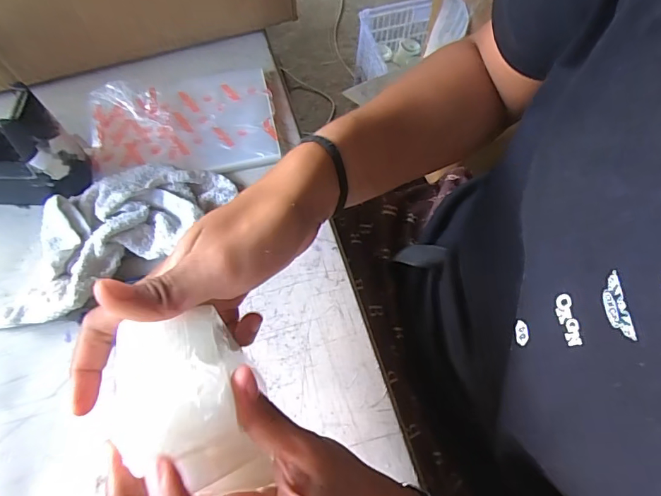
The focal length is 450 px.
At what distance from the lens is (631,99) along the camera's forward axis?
0.198 meters

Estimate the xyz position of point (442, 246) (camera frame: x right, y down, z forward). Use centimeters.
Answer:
(9.9, -0.1, 40.1)

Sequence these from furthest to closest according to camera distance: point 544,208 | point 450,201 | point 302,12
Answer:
point 302,12, point 450,201, point 544,208

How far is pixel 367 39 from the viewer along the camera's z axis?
126.9 cm

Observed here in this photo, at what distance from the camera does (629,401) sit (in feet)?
0.657

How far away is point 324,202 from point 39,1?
1.149 ft

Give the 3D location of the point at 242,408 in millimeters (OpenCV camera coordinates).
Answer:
(-38, 70, 197)

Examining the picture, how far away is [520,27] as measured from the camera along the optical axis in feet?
0.963

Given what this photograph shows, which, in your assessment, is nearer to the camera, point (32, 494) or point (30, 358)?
point (32, 494)

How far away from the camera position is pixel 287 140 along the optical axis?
0.456 meters

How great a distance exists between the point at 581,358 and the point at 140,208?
35.6 cm

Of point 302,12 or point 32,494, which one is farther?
point 302,12

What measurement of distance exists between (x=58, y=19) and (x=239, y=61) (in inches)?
6.69

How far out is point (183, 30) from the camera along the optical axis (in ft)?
1.553

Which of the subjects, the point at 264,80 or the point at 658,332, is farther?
the point at 264,80

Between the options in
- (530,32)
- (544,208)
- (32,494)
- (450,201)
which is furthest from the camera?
(450,201)

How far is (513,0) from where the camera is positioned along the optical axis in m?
0.295

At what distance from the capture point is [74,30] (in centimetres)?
43.5

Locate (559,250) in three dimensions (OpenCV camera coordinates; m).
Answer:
(0.122, 0.001, 0.241)

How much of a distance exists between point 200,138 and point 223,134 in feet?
0.074

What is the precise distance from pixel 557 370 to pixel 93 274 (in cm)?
34.6

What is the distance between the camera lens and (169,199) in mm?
411

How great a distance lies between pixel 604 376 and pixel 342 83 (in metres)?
1.426
